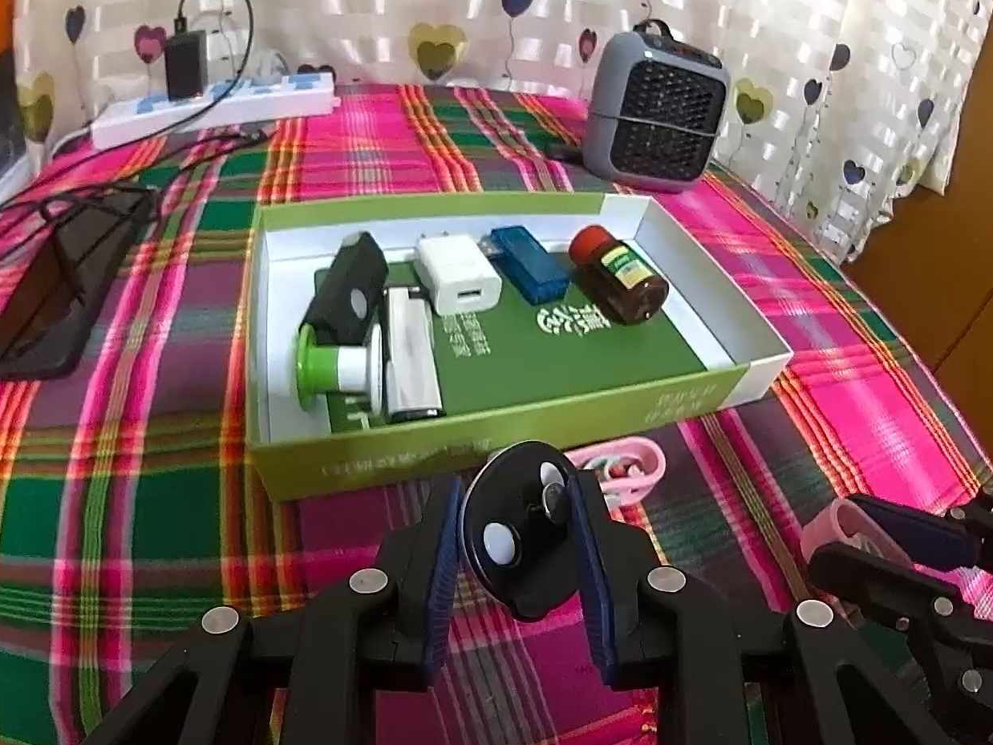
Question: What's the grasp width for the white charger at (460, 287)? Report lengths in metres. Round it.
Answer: Around 0.04 metres, I'd say.

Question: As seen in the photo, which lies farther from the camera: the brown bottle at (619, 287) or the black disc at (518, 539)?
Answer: I think the brown bottle.

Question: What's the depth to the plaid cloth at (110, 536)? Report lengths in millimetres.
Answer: It's 127 millimetres away.

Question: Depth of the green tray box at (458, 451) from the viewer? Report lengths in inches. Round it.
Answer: Around 7 inches.

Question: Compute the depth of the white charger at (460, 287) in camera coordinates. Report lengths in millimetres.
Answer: It's about 228 millimetres away.

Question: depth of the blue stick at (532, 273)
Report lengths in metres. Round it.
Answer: The blue stick at (532, 273) sits about 0.25 metres away.

